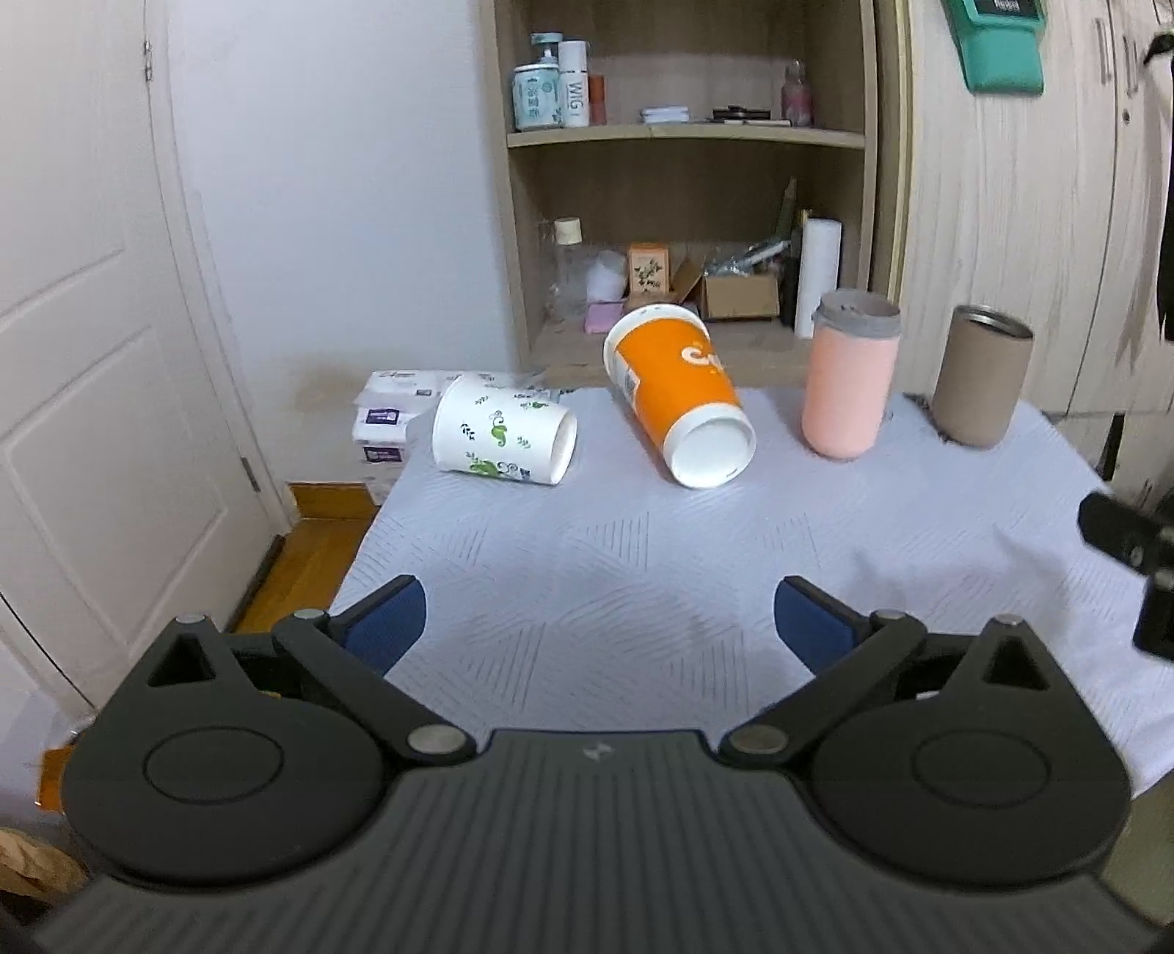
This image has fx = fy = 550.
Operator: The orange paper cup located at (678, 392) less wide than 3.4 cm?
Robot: no
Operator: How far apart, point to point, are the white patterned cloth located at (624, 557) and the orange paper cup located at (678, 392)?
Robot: About 11.3 cm, straight-line.
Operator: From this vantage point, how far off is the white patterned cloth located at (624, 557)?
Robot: I'd say 31.4 cm.
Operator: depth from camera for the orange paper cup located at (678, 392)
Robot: Roughly 35.3 cm.
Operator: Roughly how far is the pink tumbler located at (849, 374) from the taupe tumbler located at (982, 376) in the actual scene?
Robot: Estimated: 13.0 cm.
